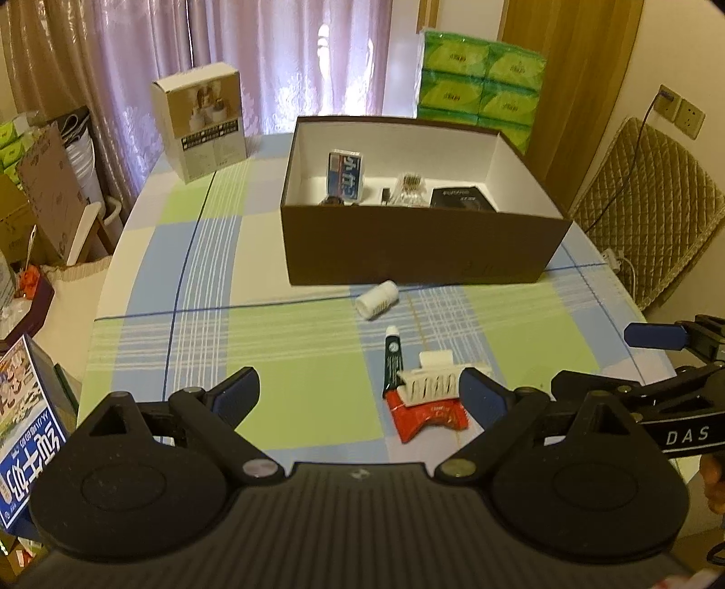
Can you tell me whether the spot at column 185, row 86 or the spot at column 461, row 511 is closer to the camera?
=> spot at column 461, row 511
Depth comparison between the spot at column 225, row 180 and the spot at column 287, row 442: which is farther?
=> spot at column 225, row 180
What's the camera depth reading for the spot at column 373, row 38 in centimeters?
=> 114.2
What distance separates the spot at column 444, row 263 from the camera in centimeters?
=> 39.4
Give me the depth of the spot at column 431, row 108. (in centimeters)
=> 61.5
